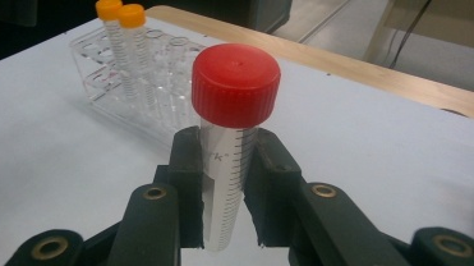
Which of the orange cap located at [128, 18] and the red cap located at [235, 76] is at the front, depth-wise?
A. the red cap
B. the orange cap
A
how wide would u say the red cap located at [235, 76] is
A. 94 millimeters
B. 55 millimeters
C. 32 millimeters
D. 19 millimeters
D
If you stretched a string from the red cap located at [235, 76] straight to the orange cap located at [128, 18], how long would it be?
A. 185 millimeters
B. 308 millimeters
A
